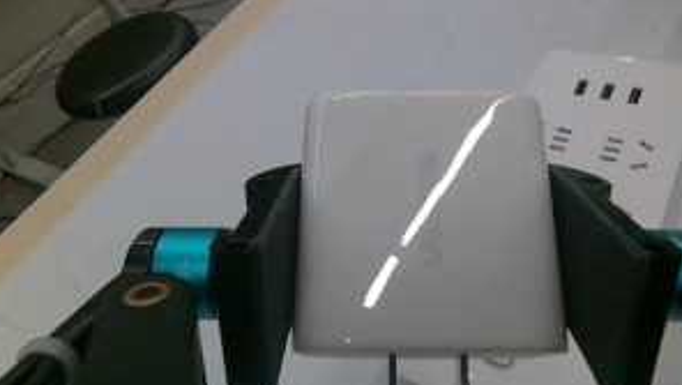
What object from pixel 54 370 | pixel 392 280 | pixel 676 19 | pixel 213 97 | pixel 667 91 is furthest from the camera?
pixel 213 97

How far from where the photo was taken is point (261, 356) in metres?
0.08

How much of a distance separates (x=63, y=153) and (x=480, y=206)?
5.964ft

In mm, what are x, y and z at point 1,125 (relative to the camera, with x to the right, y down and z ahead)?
(-1224, -241, 1897)

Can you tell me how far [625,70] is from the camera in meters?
0.27

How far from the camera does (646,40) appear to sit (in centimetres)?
31.5

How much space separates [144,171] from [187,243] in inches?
13.18

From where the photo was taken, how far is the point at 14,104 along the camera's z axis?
1966 millimetres

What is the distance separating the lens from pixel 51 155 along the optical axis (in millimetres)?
1675

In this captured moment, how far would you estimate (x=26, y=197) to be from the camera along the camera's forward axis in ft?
5.09

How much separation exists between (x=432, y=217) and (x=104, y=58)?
1092 millimetres

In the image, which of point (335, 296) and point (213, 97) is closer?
point (335, 296)

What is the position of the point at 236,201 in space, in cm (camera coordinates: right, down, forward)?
(-6.9, 0.6, 34.2)

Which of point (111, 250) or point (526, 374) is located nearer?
point (526, 374)

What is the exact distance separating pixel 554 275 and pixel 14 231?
0.45m

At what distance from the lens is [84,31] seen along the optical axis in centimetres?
215.7

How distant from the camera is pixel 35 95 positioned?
77.09 inches

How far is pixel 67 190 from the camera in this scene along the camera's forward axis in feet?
1.42

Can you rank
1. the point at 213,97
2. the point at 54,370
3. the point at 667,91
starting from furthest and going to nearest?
the point at 213,97, the point at 667,91, the point at 54,370

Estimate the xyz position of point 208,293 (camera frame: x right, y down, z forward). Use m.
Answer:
(-0.020, 0.015, 0.078)

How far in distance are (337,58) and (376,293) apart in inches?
13.47
